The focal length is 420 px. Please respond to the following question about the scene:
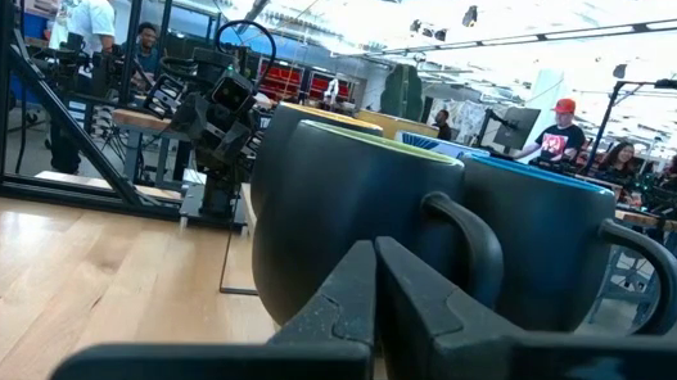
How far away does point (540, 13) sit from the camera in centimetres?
496.6

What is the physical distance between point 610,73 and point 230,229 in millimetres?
5160

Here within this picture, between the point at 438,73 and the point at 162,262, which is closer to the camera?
the point at 162,262

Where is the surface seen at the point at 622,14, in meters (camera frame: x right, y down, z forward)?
(2.951, -1.823, 4.401)

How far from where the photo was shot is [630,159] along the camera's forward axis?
3494 mm

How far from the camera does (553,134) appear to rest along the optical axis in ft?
11.999

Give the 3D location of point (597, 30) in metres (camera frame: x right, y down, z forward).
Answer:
(2.833, -1.746, 4.616)

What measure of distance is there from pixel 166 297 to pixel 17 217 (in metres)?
0.294

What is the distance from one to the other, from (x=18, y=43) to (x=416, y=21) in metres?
5.251

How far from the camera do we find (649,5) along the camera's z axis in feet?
13.665

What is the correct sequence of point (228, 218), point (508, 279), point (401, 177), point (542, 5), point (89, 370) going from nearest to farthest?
point (89, 370) → point (401, 177) → point (508, 279) → point (228, 218) → point (542, 5)

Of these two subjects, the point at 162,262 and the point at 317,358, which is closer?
the point at 317,358

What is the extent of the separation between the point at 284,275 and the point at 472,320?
0.108m

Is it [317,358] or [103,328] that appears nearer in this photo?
[317,358]

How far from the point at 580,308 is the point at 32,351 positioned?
1.368ft

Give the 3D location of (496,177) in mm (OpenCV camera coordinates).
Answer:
(83, -6, 222)

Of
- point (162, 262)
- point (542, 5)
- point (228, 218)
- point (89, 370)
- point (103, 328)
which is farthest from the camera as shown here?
point (542, 5)

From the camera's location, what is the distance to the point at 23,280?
0.443m

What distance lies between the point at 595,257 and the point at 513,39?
5559 millimetres

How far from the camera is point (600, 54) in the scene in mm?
4665

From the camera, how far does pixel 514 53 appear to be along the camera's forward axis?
5154mm

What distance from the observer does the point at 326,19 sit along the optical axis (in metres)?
5.209

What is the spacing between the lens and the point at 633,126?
12.764 feet
